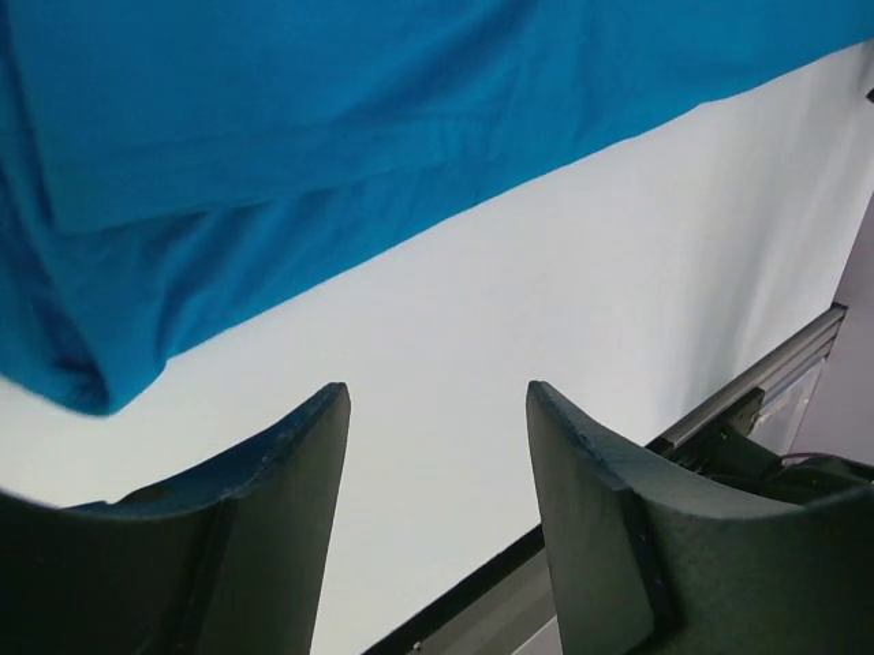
1. Find the bright blue t-shirt and give the pixel. If something is missing from the image, reply 'N/A'.
(x=342, y=123)
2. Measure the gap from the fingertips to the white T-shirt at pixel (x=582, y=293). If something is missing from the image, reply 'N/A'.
N/A
